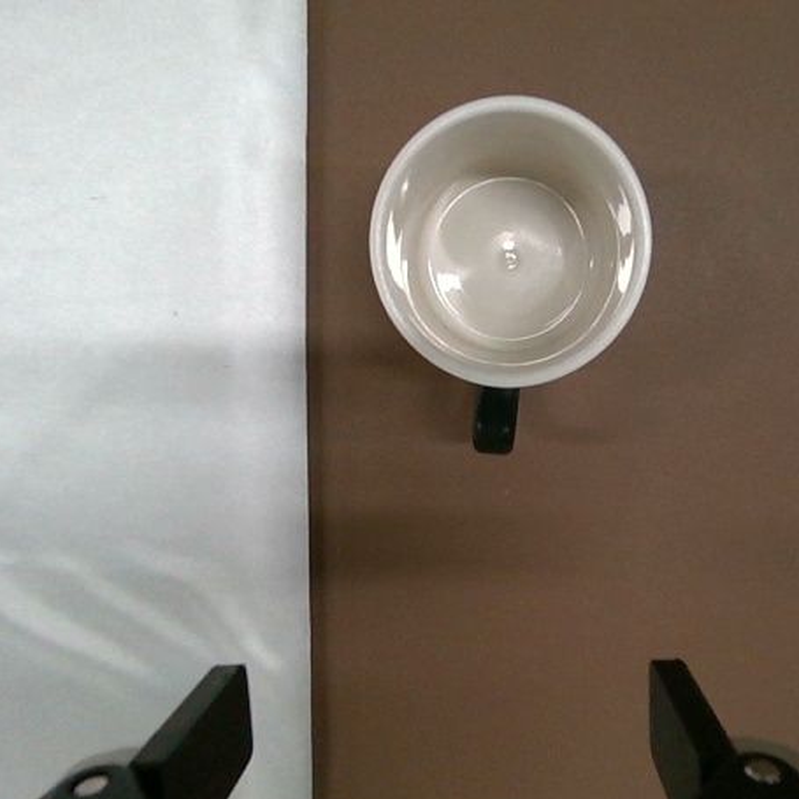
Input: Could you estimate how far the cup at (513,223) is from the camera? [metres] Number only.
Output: 0.307
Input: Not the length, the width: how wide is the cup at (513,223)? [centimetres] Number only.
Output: 9.5
